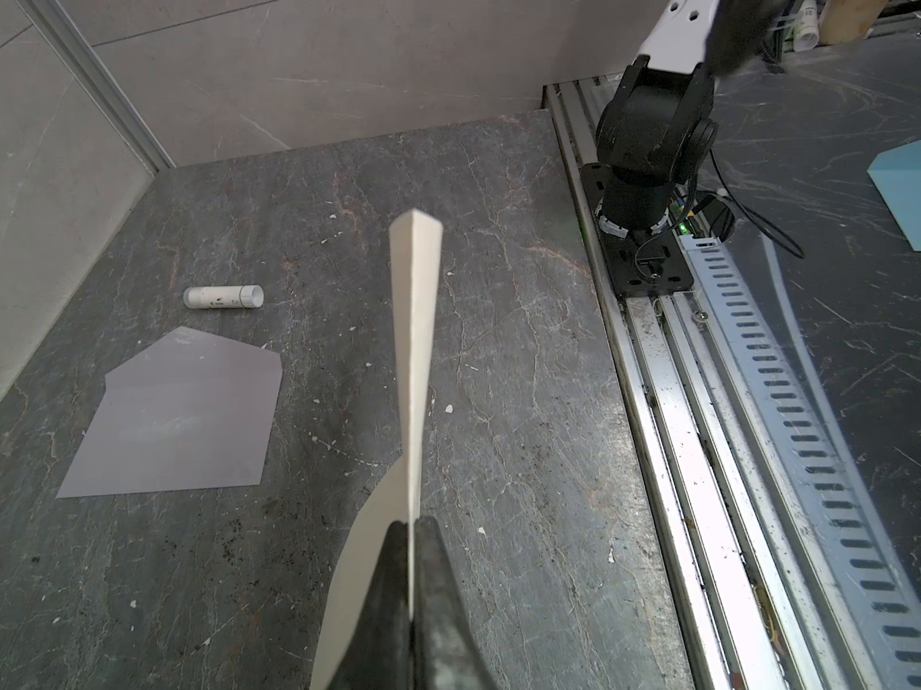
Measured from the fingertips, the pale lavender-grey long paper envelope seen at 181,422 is 39.5 centimeters away.
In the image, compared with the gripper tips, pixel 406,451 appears higher.
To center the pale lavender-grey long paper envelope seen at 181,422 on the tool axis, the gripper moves 23.8 centimeters to the left and 17.7 centimeters down.
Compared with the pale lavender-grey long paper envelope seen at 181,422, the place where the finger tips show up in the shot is lower.
